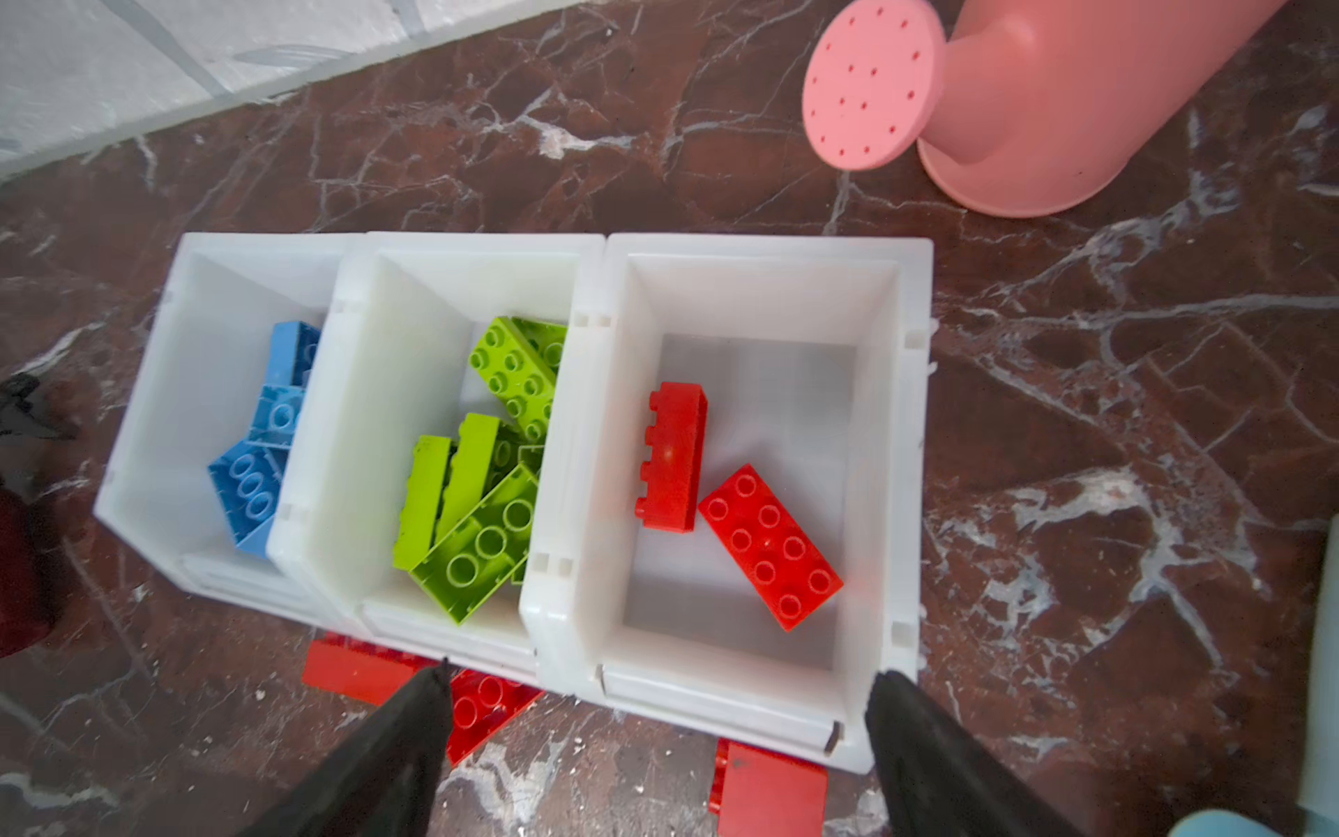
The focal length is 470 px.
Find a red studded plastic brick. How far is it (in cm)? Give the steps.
Position in the image: (490, 699)
Endpoints: (454, 676), (498, 730)
Apparent size = √((498 − 454)² + (730 − 676)²) = 70 px
Physical size ≈ 3.2 cm
Distance from the camera = focal length × physical size ÷ apparent size = 470 × 3.2 ÷ 70 = 21.5 cm
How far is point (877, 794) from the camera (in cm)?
20.2
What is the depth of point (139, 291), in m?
0.373
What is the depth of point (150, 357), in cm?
24.2
